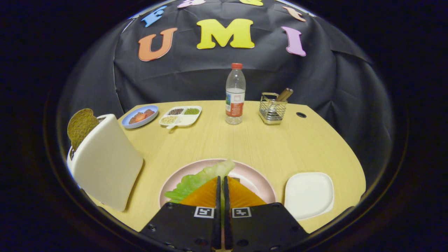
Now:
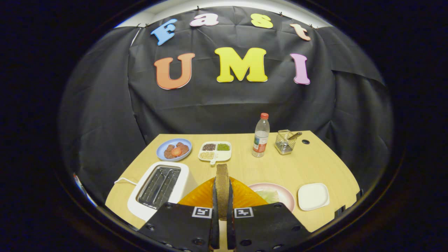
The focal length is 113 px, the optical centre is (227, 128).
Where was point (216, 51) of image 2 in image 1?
[198, 23]
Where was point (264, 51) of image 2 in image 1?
[250, 22]
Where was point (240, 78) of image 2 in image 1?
[222, 44]
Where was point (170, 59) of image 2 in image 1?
[153, 35]
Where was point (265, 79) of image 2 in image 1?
[251, 45]
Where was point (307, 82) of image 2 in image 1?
[302, 53]
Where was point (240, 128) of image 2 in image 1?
[221, 96]
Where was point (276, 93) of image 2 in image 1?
[265, 60]
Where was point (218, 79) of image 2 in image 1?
[198, 46]
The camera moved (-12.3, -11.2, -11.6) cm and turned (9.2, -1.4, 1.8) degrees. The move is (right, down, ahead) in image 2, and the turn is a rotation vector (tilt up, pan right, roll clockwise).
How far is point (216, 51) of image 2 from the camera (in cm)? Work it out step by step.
In image 1: (198, 23)
Lens distortion: too large to triangulate
Depth ≈ 60.2 cm
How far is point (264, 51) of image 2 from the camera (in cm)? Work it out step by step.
In image 1: (250, 22)
Lens distortion: too large to triangulate
Depth ≈ 59.6 cm
